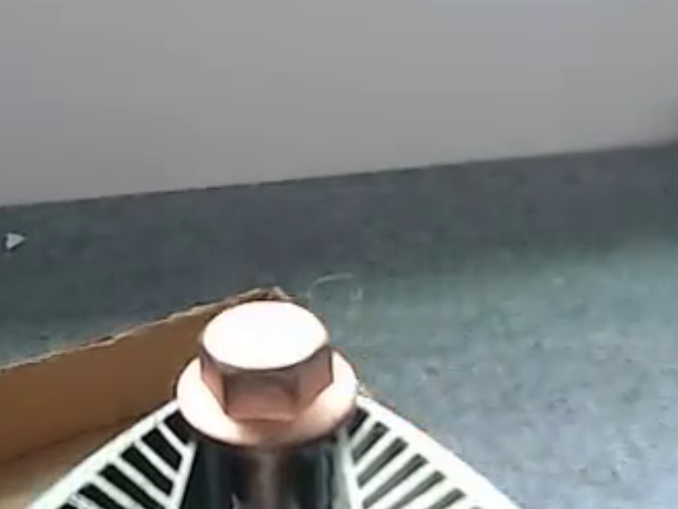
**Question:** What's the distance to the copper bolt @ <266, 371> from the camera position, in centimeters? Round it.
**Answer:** roughly 11 cm

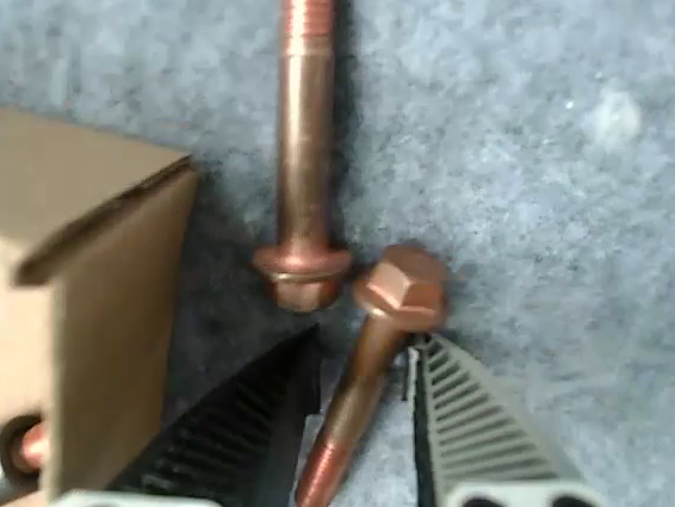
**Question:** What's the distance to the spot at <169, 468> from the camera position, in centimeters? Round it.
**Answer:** roughly 9 cm

